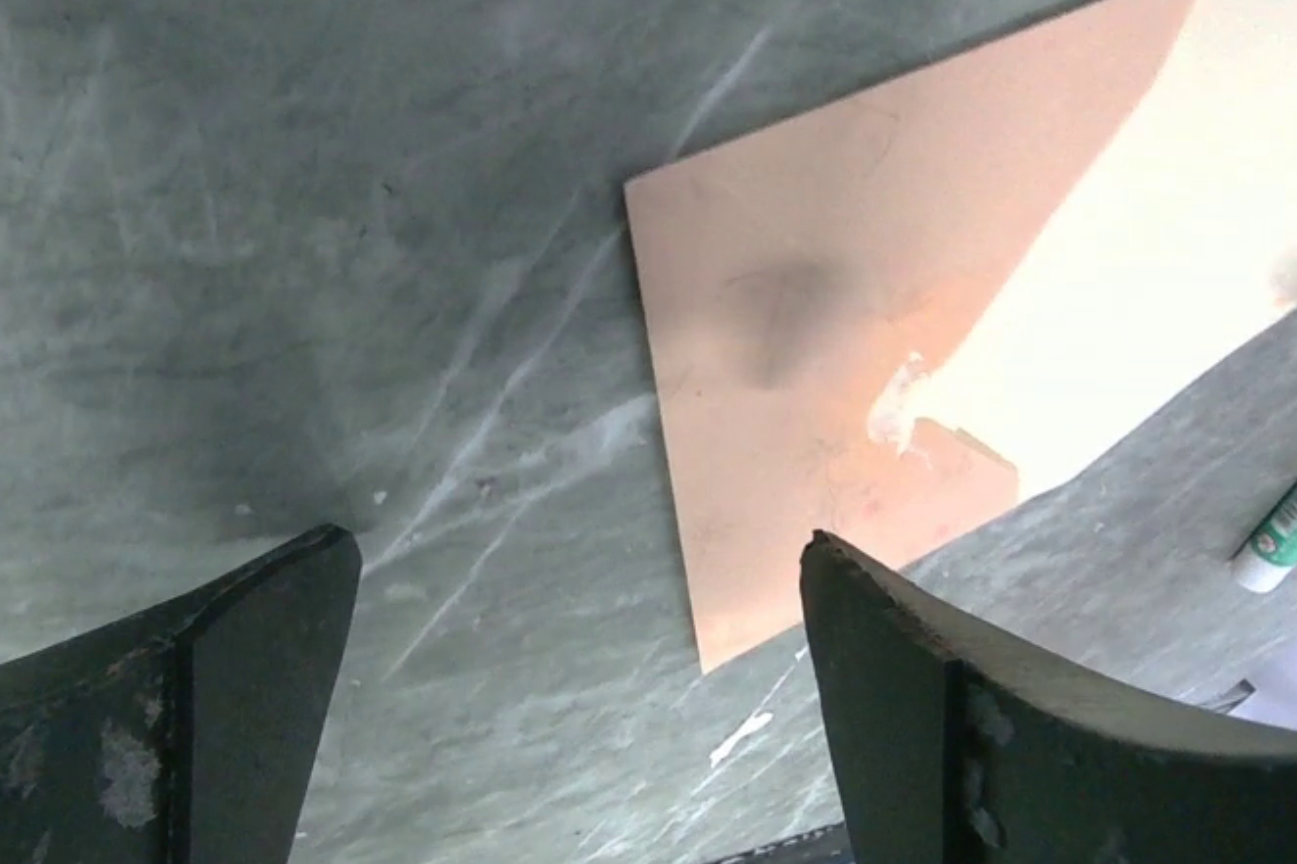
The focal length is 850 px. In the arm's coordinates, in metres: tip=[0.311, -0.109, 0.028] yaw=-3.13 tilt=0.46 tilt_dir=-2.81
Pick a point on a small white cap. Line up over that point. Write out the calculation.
Small white cap: pixel (1254, 571)
Going straight down, the gripper lands at: (530, 465)
Offset right in the image ≈ 0.353 m
Offset up in the image ≈ -0.202 m
Image right, in the arm's axes = (cos(yaw), sin(yaw)) = (cos(-3.13), sin(-3.13)) = (-1.000, -0.012)
Image up, in the arm's axes = (-sin(yaw), cos(yaw)) = (0.012, -1.000)
Move = offset right × image right + offset up × image up = 0.353 × (-1.000, -0.012) + (-0.202) × (0.012, -1.000) = (-0.355, 0.198) m
Target = tip + move = (0.311, -0.109) + (-0.355, 0.198) = (-0.044, 0.089) m
Length of the move = √((-0.355)² + 0.198²) = 0.406 m
Lined up before the move (within 0.02 m)? 0.406 ≥ 0.02, so no
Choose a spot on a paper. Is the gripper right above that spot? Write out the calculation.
Paper: pixel (960, 263)
Going straight down, the gripper lands at: (530, 465)
Offset right in the image ≈ 0.092 m
Offset up in the image ≈ 0.026 m
Image right, in the arm's axes = (cos(yaw), sin(yaw)) = (cos(-3.13), sin(-3.13)) = (-1.000, -0.012)
Image up, in the arm's axes = (-sin(yaw), cos(yaw)) = (0.012, -1.000)
Move = offset right × image right + offset up × image up = 0.092 × (-1.000, -0.012) + 0.026 × (0.012, -1.000) = (-0.092, -0.027) m
Target = tip + move = (0.311, -0.109) + (-0.092, -0.027) = (0.219, -0.136) m
Length of the move = √((-0.092)² + (-0.027)²) = 0.096 m
Lined up (within 0.02 m)? 0.096 ≥ 0.02, so no
